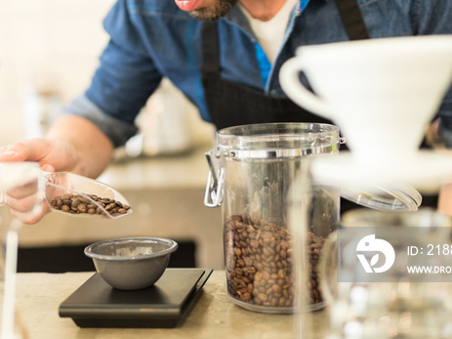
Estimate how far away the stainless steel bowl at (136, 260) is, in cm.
100.7
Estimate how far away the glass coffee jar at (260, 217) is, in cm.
98.7
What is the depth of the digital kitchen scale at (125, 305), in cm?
95.7
